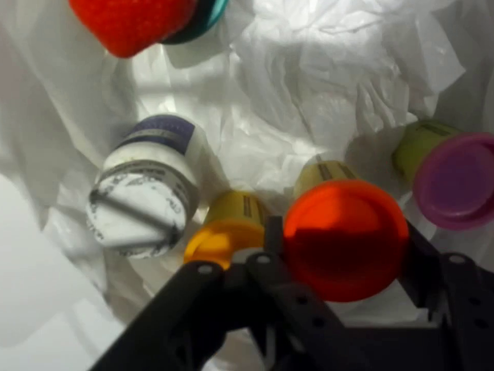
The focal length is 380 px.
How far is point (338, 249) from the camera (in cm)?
14.7
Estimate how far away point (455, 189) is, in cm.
18.7
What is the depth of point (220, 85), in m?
0.201
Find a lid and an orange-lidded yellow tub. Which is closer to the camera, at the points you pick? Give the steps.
Lid: at (346, 237), depth ≈ 14.6 cm
Orange-lidded yellow tub: at (228, 227), depth ≈ 19.1 cm
Depths: 14.6 < 19.1
Closer to the camera: lid
